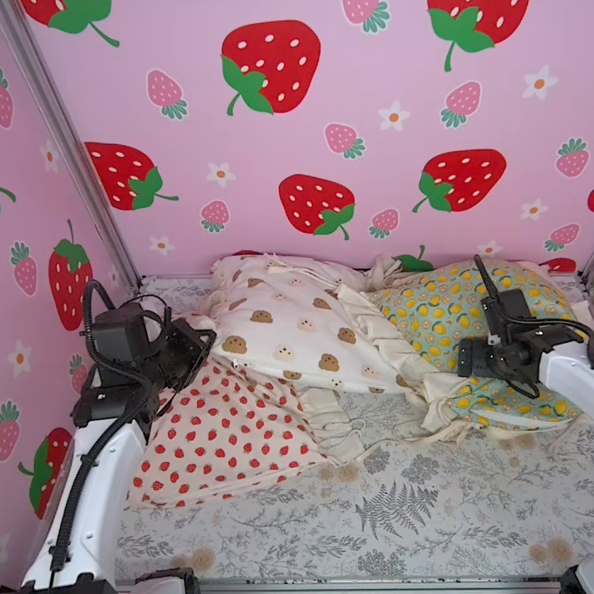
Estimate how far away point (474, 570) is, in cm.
80.9
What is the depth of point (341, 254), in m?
1.238
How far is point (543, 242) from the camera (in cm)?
121.8
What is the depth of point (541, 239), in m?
1.206
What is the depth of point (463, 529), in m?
0.851
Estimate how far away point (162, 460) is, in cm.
86.6
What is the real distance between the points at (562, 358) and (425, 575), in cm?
44.7
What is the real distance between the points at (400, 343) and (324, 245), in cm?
38.5
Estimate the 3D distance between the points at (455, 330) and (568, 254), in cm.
52.5
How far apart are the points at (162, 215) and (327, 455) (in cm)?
68.1
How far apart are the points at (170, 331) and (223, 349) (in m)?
0.104
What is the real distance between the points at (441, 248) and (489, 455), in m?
0.540
